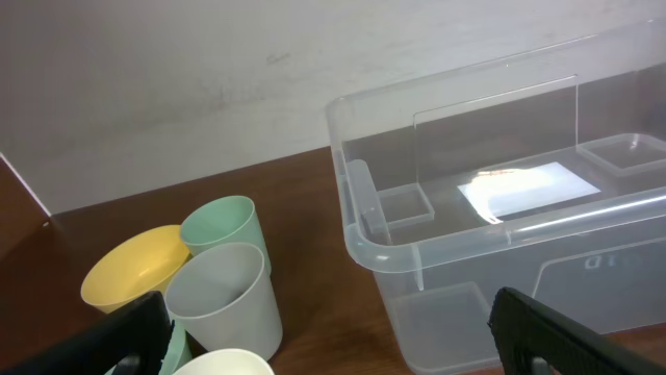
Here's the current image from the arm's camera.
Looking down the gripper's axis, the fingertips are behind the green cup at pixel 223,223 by 9.3 in.
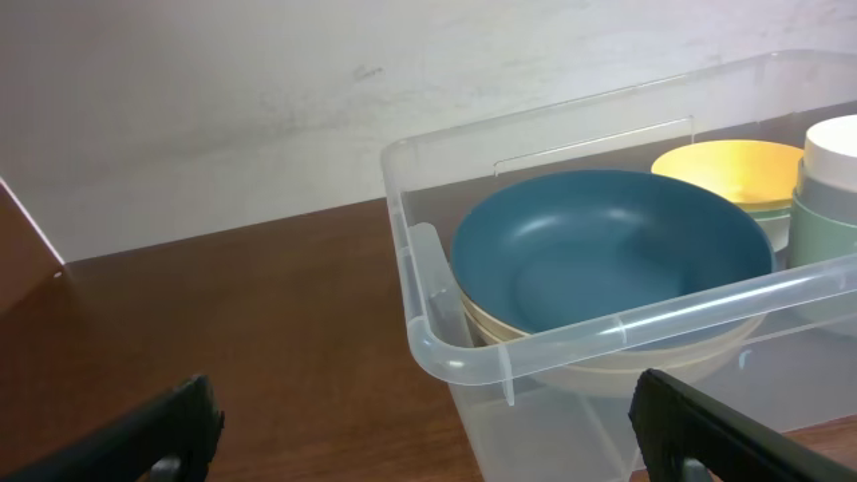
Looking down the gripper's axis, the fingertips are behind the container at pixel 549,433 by 4.4 in.
